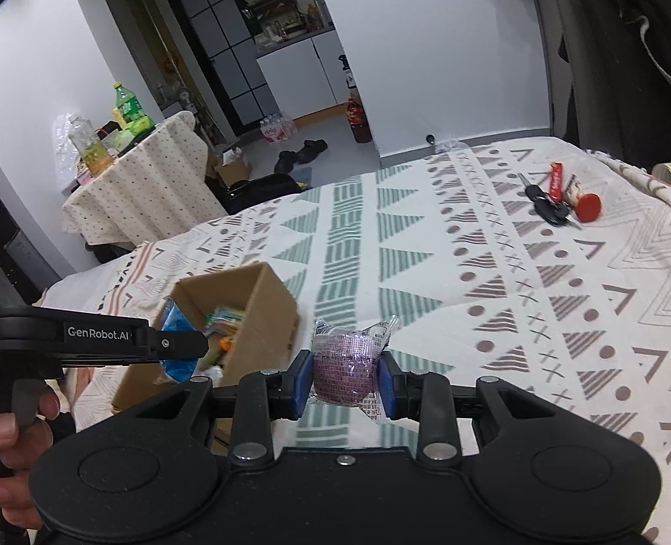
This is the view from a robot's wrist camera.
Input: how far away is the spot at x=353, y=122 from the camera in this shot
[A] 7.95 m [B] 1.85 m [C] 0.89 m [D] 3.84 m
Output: B
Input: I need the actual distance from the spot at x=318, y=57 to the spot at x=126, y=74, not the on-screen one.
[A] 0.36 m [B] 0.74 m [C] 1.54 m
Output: C
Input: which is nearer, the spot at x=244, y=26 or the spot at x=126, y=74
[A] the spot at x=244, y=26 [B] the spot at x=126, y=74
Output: B
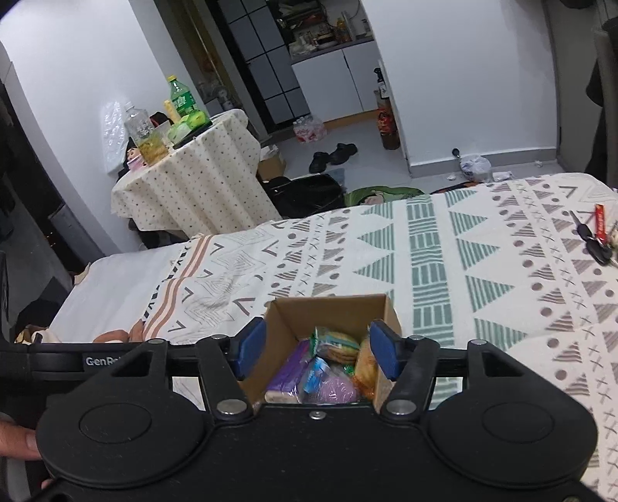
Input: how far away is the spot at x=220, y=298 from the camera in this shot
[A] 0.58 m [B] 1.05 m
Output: A
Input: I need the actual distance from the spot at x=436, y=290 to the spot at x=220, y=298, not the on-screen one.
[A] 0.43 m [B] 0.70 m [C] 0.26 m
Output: A
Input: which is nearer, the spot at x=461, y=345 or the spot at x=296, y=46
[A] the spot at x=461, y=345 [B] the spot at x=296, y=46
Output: A
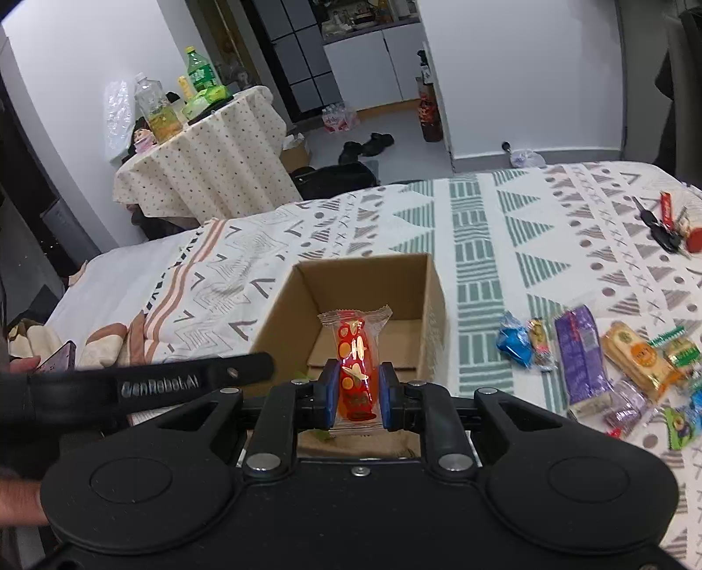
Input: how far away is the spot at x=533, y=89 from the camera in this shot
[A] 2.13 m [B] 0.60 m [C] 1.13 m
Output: C
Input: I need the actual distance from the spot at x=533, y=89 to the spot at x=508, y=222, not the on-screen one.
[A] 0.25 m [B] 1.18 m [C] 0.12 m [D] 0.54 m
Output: B
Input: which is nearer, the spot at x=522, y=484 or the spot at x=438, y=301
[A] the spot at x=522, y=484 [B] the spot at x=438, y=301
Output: A
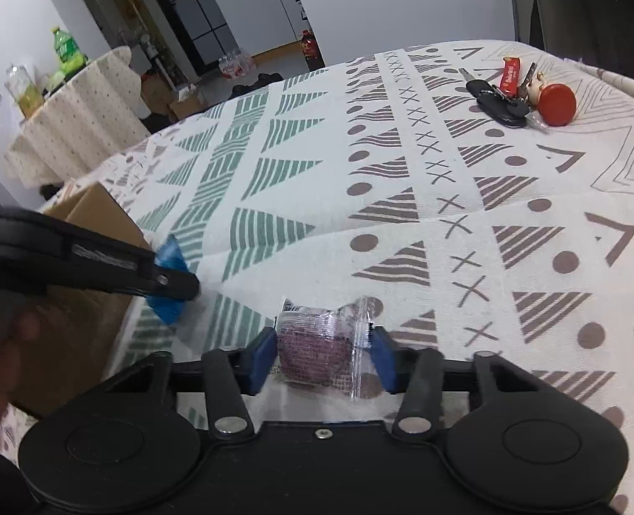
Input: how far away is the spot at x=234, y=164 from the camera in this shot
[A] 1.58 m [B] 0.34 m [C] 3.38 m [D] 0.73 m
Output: B
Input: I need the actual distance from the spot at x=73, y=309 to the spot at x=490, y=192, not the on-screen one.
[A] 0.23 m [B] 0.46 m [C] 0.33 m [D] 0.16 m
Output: C
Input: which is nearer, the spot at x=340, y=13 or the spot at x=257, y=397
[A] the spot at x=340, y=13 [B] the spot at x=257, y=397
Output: B
